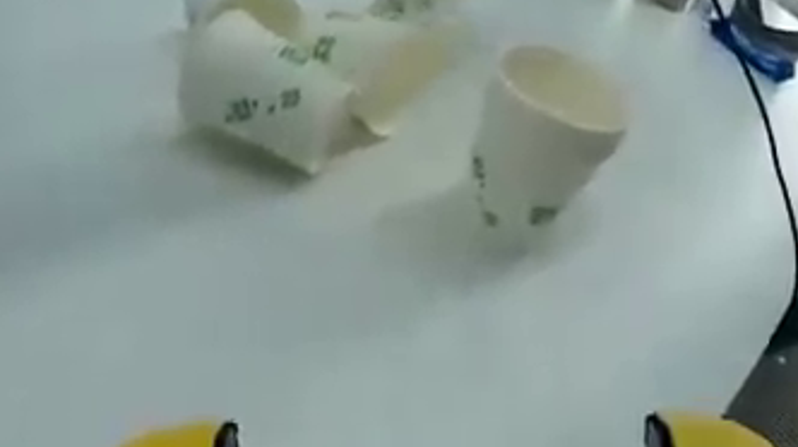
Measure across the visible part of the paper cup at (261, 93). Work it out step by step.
Actual span ≈ 5.6 cm
Endpoints: (240, 137), (287, 42)
Apparent span = sqrt((287 - 240)^2 + (137 - 42)^2) = 106 px
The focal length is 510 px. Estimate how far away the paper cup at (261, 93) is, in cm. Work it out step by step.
Distance from the camera = focal length * actual span / apparent span = 510 * 5.6 / 106 = 26.9 cm
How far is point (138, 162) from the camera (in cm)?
25.5
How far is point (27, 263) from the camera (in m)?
0.189
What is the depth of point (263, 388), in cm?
19.2
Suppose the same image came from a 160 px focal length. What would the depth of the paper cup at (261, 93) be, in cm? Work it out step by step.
Distance from the camera = focal length * actual span / apparent span = 160 * 5.6 / 106 = 8.5 cm
